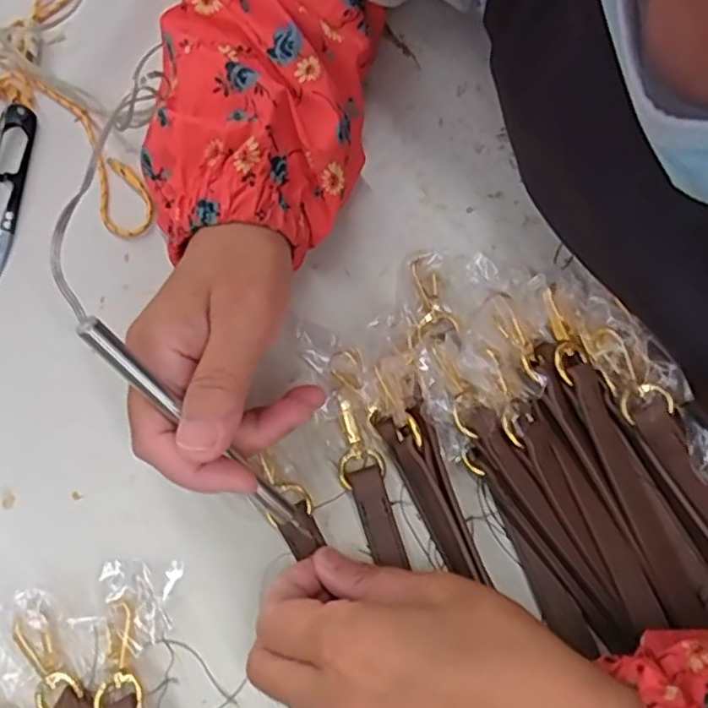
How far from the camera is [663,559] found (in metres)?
0.304

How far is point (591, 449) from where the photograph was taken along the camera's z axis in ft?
1.014

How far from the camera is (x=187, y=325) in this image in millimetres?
259

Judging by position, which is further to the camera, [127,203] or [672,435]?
[127,203]

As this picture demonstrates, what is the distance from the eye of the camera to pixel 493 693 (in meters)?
0.230

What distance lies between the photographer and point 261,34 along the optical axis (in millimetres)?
307

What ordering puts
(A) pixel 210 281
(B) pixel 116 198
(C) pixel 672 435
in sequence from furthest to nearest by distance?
(B) pixel 116 198 > (C) pixel 672 435 > (A) pixel 210 281

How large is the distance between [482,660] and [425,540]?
0.084 m

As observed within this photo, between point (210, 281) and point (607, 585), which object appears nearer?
point (210, 281)

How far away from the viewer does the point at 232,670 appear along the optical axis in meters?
0.302

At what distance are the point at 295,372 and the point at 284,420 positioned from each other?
0.060 meters

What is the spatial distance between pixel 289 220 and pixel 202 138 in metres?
0.052

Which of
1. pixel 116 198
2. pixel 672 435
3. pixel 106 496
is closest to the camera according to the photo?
pixel 672 435

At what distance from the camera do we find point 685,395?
10.78 inches

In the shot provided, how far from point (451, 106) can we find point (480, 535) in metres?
0.233

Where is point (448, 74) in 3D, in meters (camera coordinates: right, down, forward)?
(0.054, -0.160, 0.382)

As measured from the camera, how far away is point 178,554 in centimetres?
31.5

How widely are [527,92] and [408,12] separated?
0.142 meters

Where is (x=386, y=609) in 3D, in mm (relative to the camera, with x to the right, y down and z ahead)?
(12, 95, 248)

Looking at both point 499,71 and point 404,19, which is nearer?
point 499,71

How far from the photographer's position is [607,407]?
31.2 cm

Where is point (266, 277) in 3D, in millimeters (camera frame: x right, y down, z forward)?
(-36, -32, 277)

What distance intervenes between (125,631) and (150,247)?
193 mm
